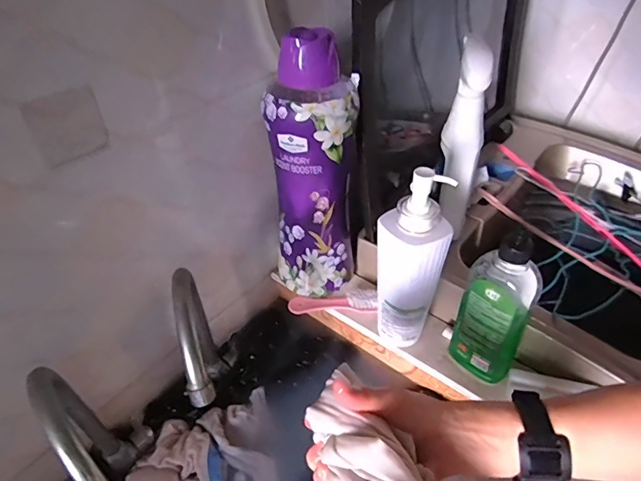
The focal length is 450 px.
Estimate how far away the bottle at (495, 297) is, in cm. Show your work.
Edge pixels: (525, 231), (469, 372)
True span ≈ 17.0 cm
Apparent span = √((525 − 469)² + (372 − 231)²) = 152 px
Depth = focal length × true span / apparent span = 450 × 17.0 / 152 = 50.3 cm
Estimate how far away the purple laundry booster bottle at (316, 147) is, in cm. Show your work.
Edge pixels: (309, 27), (309, 296)
True span ≈ 33.7 cm
Apparent span = 296 − 27 = 269 px
Depth = focal length × true span / apparent span = 450 × 33.7 / 269 = 56.4 cm
